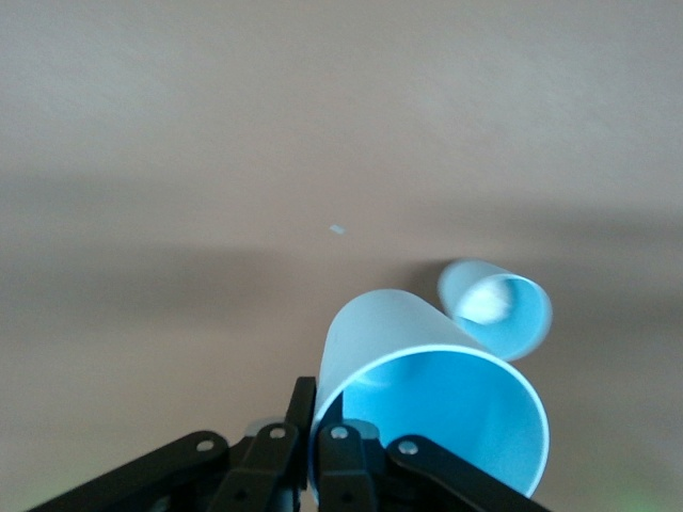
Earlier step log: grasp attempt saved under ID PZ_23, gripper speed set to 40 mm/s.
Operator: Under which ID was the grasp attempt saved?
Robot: PZ_23
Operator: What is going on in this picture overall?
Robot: A black robotic gripper holds the rim of a light blue cup, seen from above. A second light blue cup stands just beyond it on a plain, greyish-beige surface.
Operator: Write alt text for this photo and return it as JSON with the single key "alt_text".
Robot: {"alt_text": "Black gripper grasping a light blue cup, with another light blue cup nearby on a plain beige surface"}
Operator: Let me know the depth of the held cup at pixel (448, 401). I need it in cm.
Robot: 19
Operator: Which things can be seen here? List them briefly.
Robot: Two light blue cups, a black gripper, a small pale speck, a plain surface
